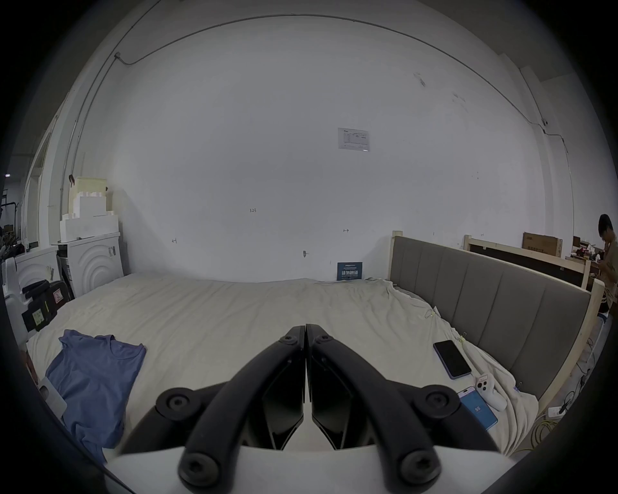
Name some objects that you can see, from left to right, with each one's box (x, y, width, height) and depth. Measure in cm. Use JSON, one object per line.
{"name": "dark blue box", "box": [337, 262, 25, 18], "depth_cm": 123.9}
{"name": "white paper sign", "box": [338, 128, 32, 23], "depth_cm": 109.3}

